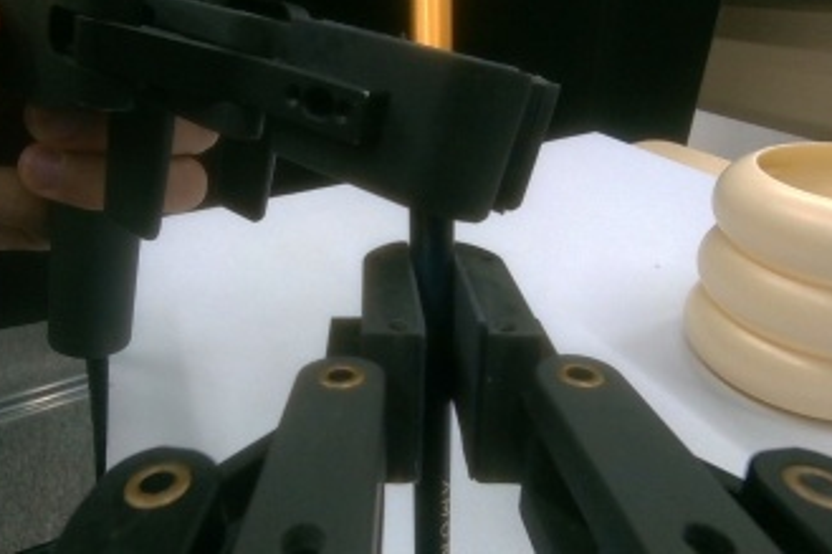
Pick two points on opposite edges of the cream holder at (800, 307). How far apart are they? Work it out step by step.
Actual span ≈ 12.3 cm
Opposite edges: (799, 145), (799, 411)
Span in the image = 411 - 145 = 266 px
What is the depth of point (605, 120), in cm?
106.7
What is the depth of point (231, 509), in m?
0.061
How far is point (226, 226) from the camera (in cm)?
43.4
